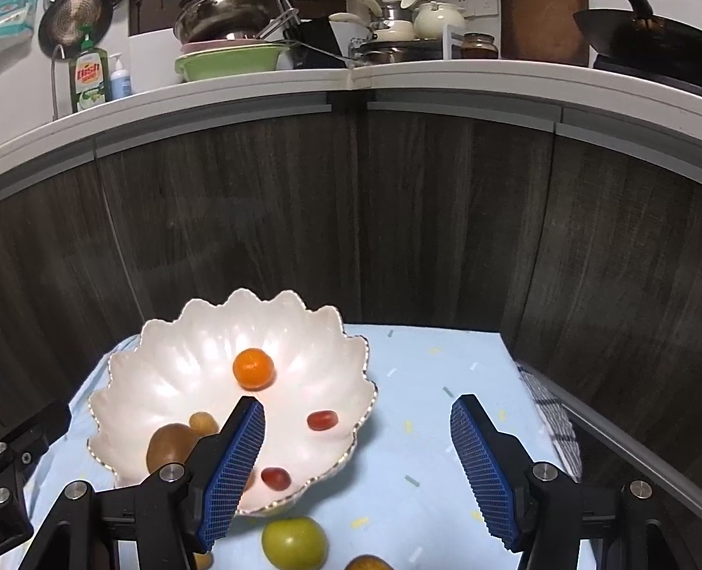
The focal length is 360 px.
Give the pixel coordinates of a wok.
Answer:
(658, 49)

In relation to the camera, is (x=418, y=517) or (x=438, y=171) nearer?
(x=418, y=517)

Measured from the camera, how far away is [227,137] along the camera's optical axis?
0.493 metres

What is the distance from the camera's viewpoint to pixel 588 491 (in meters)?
0.062

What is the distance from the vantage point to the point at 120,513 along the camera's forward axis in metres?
0.058

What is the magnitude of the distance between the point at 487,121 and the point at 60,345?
0.719m

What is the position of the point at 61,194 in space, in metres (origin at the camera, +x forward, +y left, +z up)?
(0.373, 0.414, 0.139)

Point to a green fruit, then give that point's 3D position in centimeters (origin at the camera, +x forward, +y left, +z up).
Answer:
(292,542), at (19.2, 4.0, -17.3)

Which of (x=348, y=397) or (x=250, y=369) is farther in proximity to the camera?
(x=250, y=369)

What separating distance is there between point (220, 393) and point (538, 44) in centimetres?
102.8

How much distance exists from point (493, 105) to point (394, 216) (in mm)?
273

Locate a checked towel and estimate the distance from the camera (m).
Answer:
(554, 418), 0.311 m

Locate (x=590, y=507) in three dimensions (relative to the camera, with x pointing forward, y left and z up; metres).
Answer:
(0.057, -0.057, -0.052)

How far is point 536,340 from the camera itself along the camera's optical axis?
420 millimetres

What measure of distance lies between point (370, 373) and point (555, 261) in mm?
252

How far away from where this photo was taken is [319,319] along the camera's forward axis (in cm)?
38.4

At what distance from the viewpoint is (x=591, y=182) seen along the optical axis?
11.67 inches

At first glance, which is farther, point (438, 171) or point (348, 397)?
point (438, 171)

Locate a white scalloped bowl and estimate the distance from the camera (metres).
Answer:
(167,372), 0.363 metres

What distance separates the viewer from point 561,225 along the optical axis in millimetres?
345

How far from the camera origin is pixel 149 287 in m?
0.514
